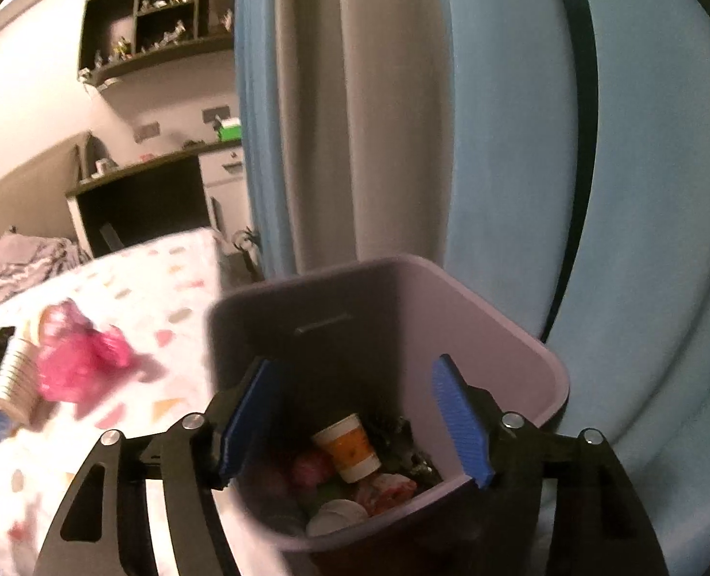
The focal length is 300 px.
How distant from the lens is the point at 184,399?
21.2 cm

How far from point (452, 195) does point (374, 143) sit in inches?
4.12

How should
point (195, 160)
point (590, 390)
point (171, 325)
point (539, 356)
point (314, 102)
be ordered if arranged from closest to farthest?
point (590, 390) < point (539, 356) < point (171, 325) < point (314, 102) < point (195, 160)

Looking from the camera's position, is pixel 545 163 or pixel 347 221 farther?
pixel 347 221

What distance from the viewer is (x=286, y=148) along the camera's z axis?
376 millimetres

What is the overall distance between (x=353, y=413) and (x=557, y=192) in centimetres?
38.4

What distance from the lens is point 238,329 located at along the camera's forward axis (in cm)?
27.6

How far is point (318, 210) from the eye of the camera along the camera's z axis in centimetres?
41.6

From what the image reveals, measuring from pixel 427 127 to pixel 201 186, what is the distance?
1286 millimetres

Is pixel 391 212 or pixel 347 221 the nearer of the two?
pixel 391 212

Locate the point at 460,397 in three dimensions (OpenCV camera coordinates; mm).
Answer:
(33, 34, 86)

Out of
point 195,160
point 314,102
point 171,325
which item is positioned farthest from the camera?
point 195,160

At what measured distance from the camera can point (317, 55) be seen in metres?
0.30

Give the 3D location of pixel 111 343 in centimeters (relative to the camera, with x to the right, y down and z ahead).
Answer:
(-22.8, 5.2, 21.0)

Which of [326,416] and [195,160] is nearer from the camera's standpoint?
[326,416]

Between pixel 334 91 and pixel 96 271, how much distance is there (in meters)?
0.55

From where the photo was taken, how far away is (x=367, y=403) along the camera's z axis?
0.42 metres

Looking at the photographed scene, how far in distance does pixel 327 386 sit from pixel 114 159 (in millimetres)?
1959

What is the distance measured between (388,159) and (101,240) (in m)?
1.62

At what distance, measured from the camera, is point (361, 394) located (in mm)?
406

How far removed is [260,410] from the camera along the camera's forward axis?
0.09m

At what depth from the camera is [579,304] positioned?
6.38 inches

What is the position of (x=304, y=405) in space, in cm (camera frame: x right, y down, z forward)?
(-6.7, 15.4, 37.1)
